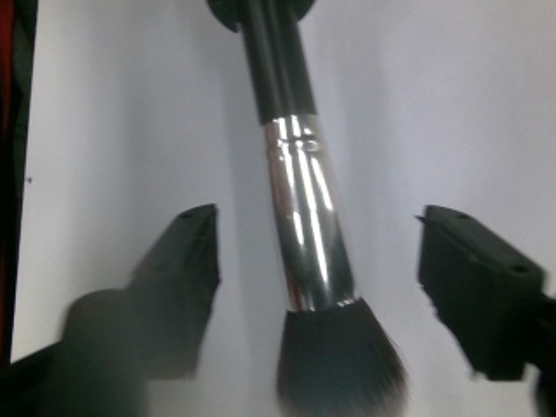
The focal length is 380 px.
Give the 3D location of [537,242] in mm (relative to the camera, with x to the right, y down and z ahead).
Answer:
(109, 14, 156)

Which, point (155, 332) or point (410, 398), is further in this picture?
point (410, 398)

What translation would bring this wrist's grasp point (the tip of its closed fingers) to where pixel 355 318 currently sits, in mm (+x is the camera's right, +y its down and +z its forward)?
(8, 21, -20)

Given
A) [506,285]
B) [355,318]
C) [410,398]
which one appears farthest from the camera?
[410,398]

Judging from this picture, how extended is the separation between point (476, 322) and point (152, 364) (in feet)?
0.205

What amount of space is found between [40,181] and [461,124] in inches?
7.14

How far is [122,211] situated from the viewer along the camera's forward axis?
0.530ft

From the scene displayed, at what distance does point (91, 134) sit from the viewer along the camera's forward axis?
16.3 cm

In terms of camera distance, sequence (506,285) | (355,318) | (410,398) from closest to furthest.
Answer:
1. (506,285)
2. (355,318)
3. (410,398)

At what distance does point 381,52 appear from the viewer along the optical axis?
0.160 meters

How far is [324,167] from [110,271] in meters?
0.111

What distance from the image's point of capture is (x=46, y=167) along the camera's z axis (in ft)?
0.536

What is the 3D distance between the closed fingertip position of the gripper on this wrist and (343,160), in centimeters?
5.7

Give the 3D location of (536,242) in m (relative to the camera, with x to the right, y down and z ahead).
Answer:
(0.109, 0.014, 0.156)

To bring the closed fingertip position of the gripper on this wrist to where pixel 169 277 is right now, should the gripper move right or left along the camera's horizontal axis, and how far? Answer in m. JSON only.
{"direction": "left", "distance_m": 0.031}

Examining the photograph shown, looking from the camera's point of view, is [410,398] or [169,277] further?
[410,398]

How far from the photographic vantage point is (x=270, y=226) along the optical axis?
15.9cm

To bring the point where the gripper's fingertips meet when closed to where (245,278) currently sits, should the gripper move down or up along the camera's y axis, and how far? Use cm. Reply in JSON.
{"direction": "down", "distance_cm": 2.3}

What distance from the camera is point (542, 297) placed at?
6.6 cm

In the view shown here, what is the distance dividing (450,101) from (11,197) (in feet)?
0.787

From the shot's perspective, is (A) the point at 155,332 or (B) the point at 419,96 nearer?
(A) the point at 155,332

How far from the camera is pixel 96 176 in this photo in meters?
0.162

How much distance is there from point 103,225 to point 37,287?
0.039 metres

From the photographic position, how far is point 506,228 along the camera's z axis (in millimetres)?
156

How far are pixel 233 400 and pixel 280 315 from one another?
0.040m

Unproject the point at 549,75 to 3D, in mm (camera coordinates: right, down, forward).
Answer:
(117, -57, 158)

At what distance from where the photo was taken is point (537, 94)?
0.158 m
